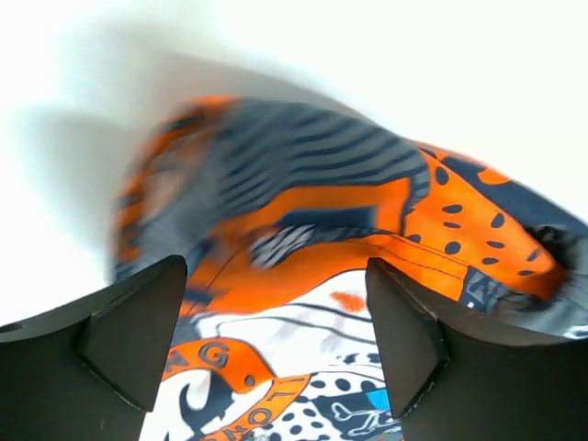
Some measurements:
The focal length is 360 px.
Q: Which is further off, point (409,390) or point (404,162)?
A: point (404,162)
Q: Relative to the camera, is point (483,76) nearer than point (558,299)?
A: yes
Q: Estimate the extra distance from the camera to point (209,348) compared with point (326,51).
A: 0.048m
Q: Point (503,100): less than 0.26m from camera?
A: yes
